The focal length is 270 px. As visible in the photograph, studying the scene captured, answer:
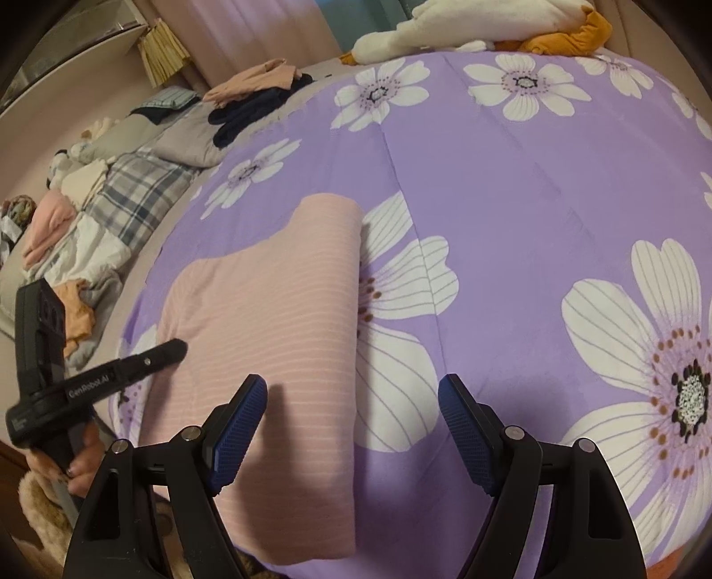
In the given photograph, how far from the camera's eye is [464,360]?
5.62 inches

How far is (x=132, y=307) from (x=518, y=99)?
0.75m

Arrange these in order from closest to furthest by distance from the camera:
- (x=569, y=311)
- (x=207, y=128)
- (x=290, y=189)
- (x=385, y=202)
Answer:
(x=569, y=311)
(x=385, y=202)
(x=290, y=189)
(x=207, y=128)

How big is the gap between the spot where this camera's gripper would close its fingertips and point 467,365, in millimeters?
62

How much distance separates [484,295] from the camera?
159 millimetres

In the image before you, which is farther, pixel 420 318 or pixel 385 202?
pixel 385 202

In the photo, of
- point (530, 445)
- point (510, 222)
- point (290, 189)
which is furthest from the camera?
point (290, 189)

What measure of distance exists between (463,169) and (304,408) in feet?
0.84

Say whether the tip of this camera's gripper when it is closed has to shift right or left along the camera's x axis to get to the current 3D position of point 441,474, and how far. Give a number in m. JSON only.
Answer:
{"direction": "right", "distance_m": 0.042}

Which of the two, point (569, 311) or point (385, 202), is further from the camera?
point (385, 202)

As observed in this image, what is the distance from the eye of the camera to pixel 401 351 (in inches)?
6.35

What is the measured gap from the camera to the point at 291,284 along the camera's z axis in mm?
173

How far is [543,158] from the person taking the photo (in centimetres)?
21.2

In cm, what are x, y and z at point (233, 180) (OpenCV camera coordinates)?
(-27.1, -28.1, 52.3)

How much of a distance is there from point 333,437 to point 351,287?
9.0 cm

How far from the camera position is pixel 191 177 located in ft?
2.43

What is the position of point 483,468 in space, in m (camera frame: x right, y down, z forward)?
(0.039, 0.049, 0.066)

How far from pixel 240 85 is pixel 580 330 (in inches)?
34.19

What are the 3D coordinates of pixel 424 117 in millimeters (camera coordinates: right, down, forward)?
(106, -288, 339)

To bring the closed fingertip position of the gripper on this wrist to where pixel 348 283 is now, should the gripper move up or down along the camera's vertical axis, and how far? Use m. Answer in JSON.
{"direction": "up", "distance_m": 0.051}

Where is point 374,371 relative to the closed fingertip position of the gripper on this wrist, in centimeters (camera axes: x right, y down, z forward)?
(1.1, 0.3, 3.2)

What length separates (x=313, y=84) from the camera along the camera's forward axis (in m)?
0.55

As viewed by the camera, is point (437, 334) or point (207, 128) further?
point (207, 128)

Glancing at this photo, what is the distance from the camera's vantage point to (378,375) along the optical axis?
6.24 inches

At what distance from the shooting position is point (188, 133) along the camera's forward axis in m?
0.69

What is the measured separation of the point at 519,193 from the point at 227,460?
10.47 inches

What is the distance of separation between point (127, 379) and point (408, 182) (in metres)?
0.30
